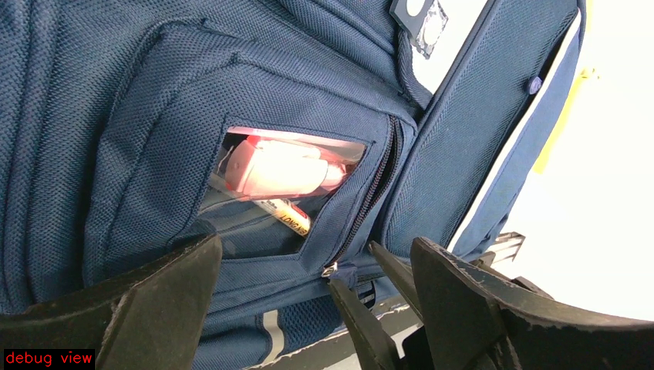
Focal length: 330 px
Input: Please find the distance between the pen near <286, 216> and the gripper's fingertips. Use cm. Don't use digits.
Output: Three centimetres
